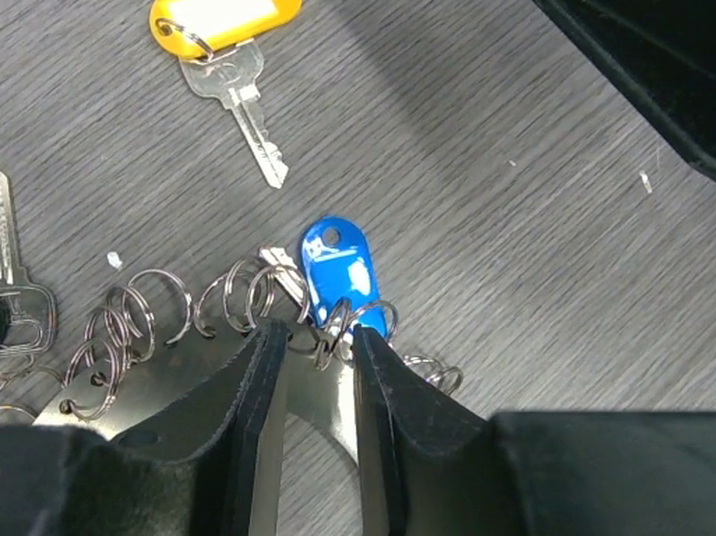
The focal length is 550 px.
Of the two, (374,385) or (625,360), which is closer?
(374,385)

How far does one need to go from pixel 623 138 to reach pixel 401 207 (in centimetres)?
8.8

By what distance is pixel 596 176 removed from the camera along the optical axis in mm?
199

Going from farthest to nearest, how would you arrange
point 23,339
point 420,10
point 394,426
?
point 420,10 → point 23,339 → point 394,426

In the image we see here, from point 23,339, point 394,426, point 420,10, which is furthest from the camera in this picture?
point 420,10

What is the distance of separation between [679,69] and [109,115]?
5.64 inches

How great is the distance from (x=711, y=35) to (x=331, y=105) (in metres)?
0.110

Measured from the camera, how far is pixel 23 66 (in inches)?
6.00

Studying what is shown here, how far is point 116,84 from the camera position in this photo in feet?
0.521

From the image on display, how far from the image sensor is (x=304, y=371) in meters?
0.172

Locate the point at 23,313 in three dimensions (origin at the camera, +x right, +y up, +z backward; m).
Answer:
(-0.097, -0.013, -0.152)

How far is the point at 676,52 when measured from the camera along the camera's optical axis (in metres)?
0.092

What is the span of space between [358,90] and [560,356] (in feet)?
0.377

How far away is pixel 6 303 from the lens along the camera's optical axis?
0.151 metres

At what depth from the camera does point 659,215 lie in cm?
20.5

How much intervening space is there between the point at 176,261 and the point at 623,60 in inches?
4.94

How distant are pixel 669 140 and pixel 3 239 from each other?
16.4 cm

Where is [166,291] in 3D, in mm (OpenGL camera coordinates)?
(-58, -7, -163)

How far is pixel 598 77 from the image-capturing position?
0.650ft

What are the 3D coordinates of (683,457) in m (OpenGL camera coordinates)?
(0.020, -0.012, -0.034)

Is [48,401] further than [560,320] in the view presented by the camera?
No

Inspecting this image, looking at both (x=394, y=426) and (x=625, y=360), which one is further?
(x=625, y=360)

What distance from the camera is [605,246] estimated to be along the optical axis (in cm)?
20.0
